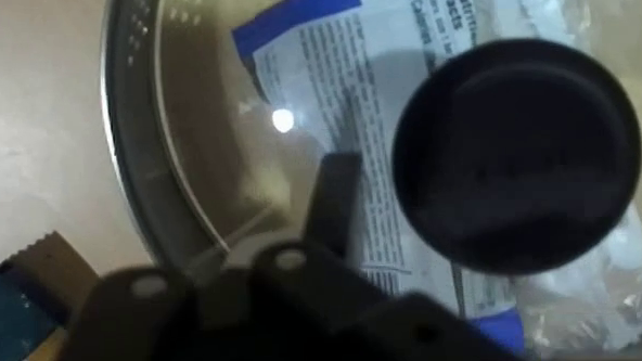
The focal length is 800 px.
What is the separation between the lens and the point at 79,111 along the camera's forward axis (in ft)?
0.84

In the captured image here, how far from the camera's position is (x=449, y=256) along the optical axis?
6.94 inches

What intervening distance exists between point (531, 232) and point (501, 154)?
0.02 meters

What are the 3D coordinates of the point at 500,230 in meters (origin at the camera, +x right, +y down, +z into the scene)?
(0.039, 0.011, 0.171)

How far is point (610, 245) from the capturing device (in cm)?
24.6

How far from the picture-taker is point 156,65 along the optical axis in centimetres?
24.6

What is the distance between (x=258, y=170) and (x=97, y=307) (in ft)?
0.49

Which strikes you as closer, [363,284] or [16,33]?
[363,284]

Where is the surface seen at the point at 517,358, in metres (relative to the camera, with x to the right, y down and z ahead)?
(0.022, 0.020, 0.088)

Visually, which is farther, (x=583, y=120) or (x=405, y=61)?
(x=405, y=61)

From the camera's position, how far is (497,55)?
161 mm

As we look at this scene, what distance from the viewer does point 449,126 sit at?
6.49 inches

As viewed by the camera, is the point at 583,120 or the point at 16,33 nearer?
the point at 583,120

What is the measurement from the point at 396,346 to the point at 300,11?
0.498ft

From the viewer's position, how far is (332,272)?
0.11 m

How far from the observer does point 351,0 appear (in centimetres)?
22.3

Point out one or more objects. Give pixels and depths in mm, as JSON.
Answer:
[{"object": "blue sachet", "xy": [330, 61], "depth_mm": 224}, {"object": "dark knob", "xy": [514, 158], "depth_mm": 166}]

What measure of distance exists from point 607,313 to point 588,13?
0.326 ft
